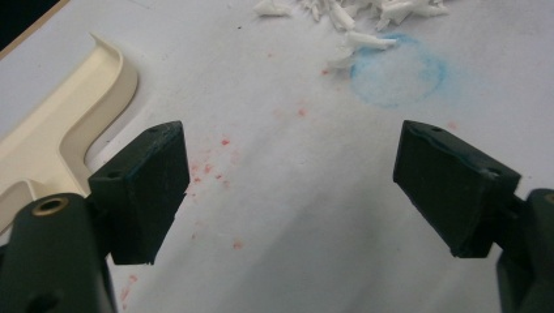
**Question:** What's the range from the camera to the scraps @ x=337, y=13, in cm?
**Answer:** approximately 17.4 cm

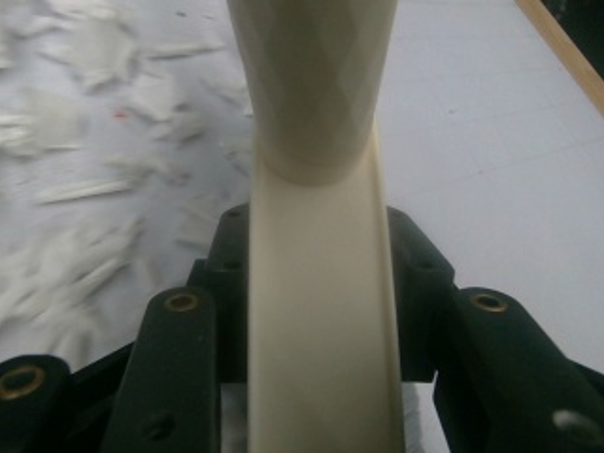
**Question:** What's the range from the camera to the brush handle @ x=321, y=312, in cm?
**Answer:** approximately 7.6 cm

